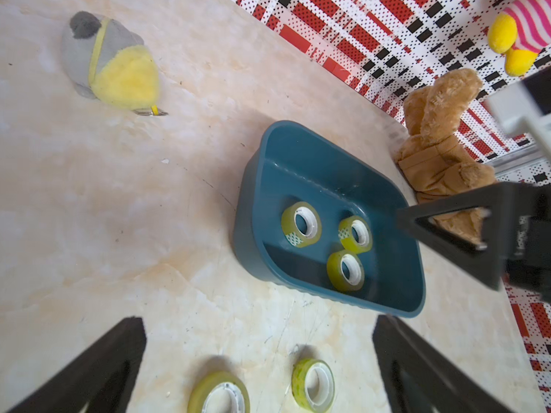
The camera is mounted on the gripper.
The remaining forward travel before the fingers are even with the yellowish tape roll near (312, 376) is 83 mm.
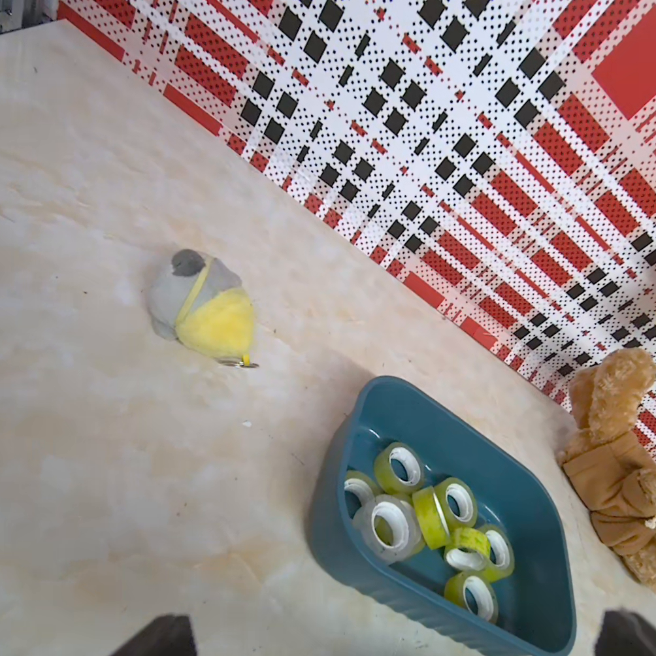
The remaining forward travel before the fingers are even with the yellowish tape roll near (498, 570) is 235 mm.
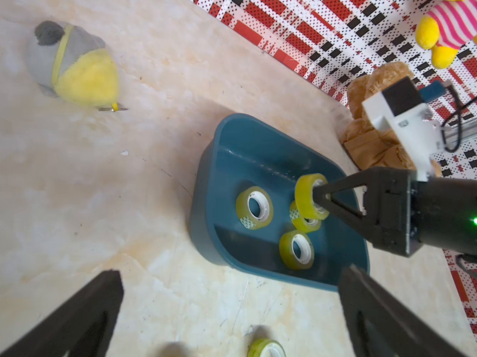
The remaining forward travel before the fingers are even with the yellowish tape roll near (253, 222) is 155 mm.
